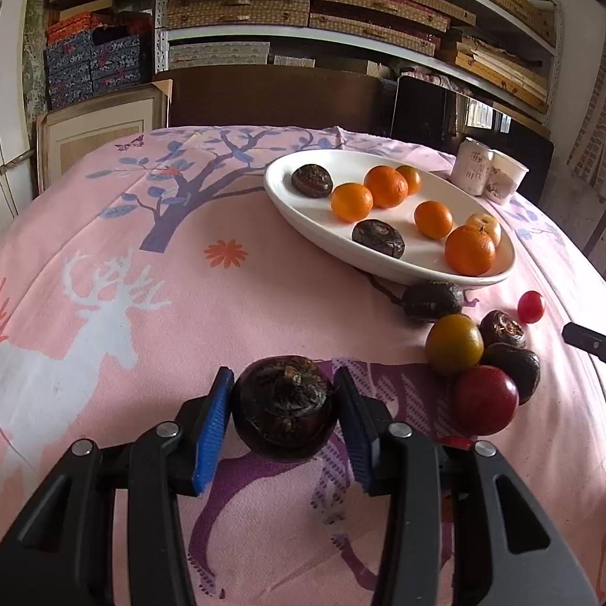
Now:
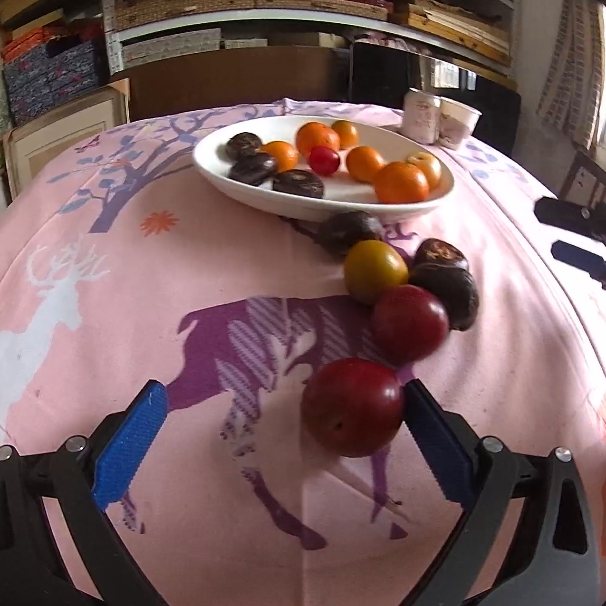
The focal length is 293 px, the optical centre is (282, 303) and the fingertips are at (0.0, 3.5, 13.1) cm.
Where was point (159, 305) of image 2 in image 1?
[236, 356]
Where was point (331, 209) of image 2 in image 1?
[421, 277]
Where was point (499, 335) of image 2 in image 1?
[541, 406]
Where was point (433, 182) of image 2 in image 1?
[496, 248]
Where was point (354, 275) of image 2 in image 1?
[438, 349]
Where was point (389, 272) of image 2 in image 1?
[471, 349]
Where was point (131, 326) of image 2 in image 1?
[204, 376]
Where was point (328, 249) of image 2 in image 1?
[408, 312]
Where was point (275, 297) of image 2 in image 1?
[359, 361]
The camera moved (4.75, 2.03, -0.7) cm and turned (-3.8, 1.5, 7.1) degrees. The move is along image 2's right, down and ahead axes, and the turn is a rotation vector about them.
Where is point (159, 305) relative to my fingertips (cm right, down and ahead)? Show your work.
In image 1: (236, 356)
Lens distortion: too large to triangulate
Estimated depth ≈ 16.5 cm
Right of the camera ≈ -7.4 cm
Down from the camera ≈ 0.2 cm
Offset = (right, down, depth) - fingertips = (-7.4, 0.2, 16.5) - (0.0, 3.5, 13.1) = (-7.4, -3.3, 3.4) cm
Between the fingers? no
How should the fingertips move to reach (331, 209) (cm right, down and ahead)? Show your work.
In image 1: (421, 277)
Lens distortion: too large to triangulate
Estimated depth ≈ 17.2 cm
Right of the camera ≈ 3.0 cm
Down from the camera ≈ -5.7 cm
Offset = (right, down, depth) - fingertips = (3.0, -5.7, 17.2) - (0.0, 3.5, 13.1) = (3.0, -9.2, 4.1) cm
Between the fingers? no
